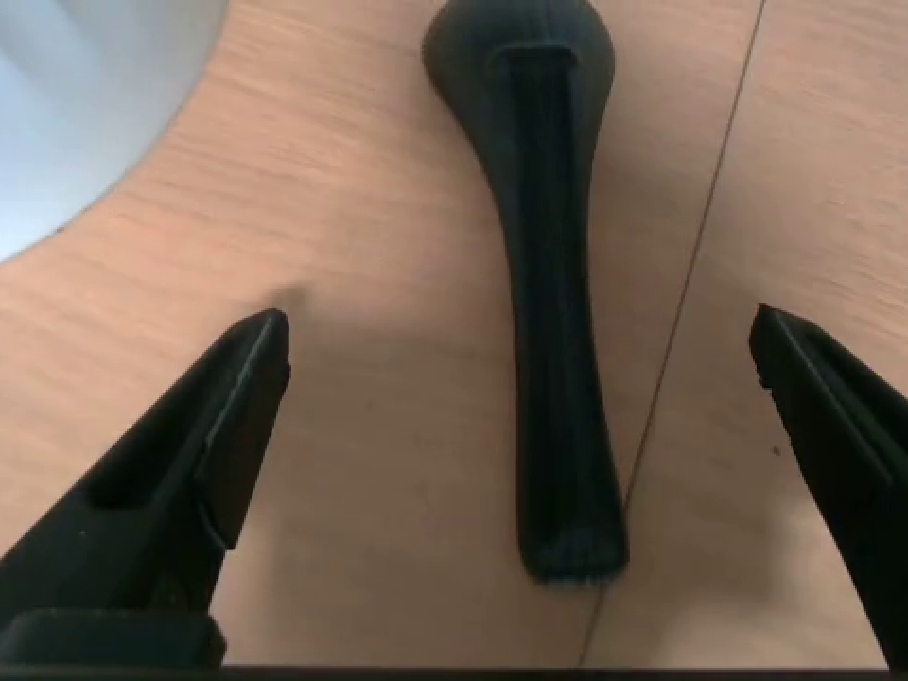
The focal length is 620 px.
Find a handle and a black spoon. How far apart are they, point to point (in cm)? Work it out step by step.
Handle: at (570, 504), depth ≈ 13.0 cm
Black spoon: at (515, 53), depth ≈ 14.9 cm
Gap across the image ≈ 10.5 cm
Depth gap = 14.9 − 13.0 = 1.9 cm
Distance = √(gap across the image² + depth gap²) = √(10.5² + 1.9²) = 10.7 cm
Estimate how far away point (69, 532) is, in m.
0.073
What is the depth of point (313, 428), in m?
0.143
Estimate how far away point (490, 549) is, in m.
0.137
